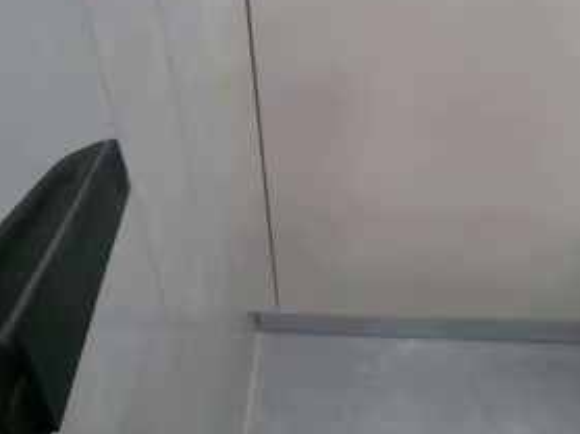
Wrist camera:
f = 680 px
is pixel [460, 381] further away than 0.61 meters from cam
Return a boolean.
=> true
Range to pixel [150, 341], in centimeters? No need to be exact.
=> 40
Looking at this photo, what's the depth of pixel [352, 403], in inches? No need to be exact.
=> 32
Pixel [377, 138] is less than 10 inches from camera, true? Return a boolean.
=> false
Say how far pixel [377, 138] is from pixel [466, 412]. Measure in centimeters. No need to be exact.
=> 38
